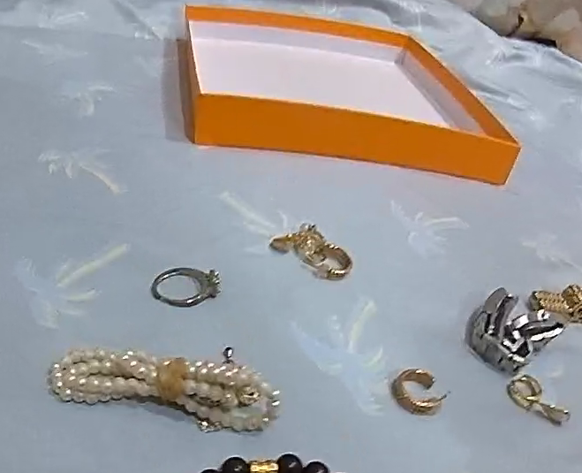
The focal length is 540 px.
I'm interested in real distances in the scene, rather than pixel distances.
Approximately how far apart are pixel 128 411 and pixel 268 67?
0.324 metres

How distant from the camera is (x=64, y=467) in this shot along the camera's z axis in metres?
0.128

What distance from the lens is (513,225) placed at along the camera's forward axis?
30.8 centimetres

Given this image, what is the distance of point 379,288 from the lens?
0.740ft

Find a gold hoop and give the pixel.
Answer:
(415,388)

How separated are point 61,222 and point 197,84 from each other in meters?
0.121

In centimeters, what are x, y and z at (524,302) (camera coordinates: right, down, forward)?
(11.5, 2.7, 24.7)

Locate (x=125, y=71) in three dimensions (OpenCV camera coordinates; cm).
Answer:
(-11.2, -12.3, 36.7)

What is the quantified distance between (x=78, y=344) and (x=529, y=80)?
20.88 inches

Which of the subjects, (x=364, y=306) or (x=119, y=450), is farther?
(x=364, y=306)

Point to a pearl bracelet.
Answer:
(161,385)

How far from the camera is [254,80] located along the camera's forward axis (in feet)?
1.274

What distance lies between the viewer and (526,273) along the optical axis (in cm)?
26.9

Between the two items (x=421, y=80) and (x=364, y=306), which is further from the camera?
(x=421, y=80)

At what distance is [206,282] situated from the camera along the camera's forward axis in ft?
0.658

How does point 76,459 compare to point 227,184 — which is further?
point 227,184

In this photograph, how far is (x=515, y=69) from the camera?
1.734 ft

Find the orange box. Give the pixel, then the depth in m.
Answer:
(339,88), 0.409 m

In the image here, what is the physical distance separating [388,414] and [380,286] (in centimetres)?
6.7

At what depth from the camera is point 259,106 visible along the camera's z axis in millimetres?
287
